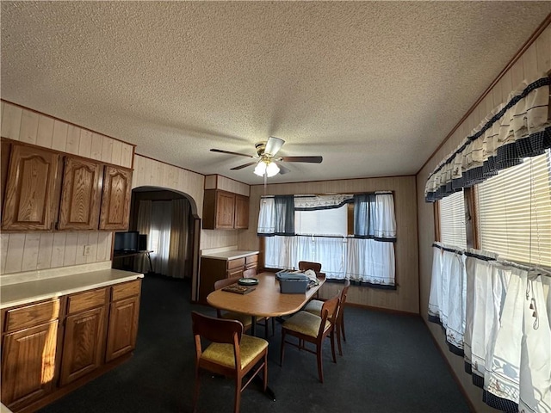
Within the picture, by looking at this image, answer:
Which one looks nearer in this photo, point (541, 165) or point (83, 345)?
point (541, 165)

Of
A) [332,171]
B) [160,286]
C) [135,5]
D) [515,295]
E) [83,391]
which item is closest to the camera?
[135,5]

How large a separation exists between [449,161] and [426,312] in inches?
104

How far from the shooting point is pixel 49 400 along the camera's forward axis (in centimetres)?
183

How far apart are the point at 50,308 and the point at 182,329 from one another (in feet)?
5.72

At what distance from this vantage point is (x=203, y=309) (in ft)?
13.1

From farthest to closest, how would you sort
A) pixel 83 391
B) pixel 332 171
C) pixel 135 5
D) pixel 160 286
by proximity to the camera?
pixel 160 286 > pixel 332 171 > pixel 83 391 > pixel 135 5

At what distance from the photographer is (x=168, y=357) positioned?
253cm

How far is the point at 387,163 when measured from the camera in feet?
10.8

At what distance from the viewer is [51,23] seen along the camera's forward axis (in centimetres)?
112

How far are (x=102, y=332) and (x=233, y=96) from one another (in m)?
2.51

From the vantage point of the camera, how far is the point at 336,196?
14.6 ft

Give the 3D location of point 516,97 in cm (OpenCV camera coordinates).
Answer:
(117, -53, 110)

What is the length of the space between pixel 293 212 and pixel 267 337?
95.1 inches

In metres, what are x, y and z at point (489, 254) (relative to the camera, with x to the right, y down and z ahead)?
(1.41, 0.31, 1.49)

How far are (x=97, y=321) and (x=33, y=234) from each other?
40.2 inches

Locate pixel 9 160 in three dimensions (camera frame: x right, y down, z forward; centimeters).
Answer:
(-213, -37, 181)

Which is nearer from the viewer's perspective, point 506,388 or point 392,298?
point 506,388

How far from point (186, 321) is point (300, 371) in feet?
6.45

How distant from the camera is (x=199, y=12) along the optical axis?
3.38ft

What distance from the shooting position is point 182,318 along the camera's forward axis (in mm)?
3551

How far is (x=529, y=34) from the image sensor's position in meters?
1.09

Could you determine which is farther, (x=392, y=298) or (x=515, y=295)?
(x=392, y=298)
